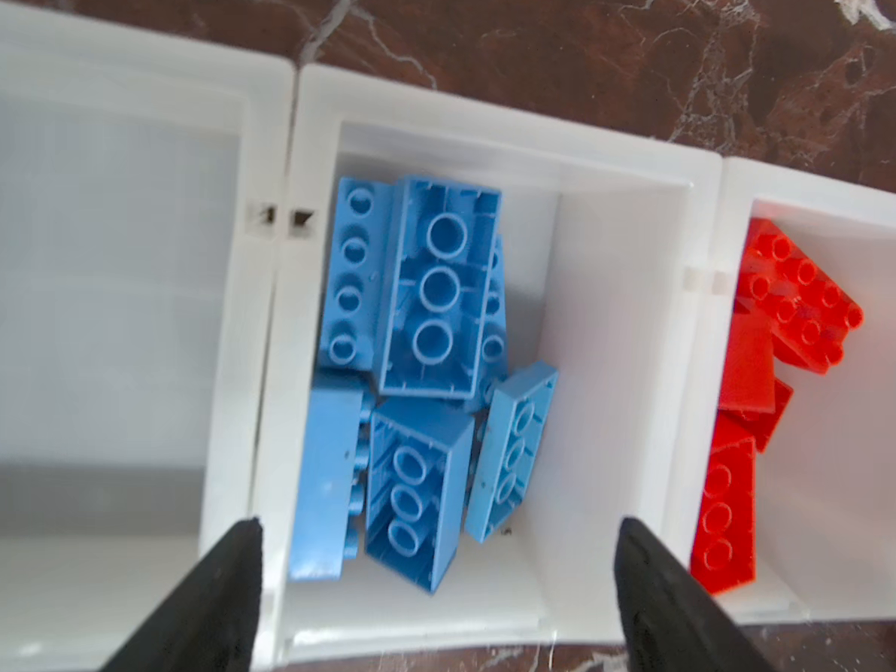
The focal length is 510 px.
**Question:** Suppose the frame gets spun around a half turn. Would the blue brick at (342, 403) then be to the left or right of the blue lego at (523, 397)?
(A) left
(B) right
**Answer:** B

**Question:** Packing a shelf left to right in the order shown in the photo, does the blue brick at (342, 403) go in before or after the blue lego at (523, 397)?
(A) before
(B) after
**Answer:** A

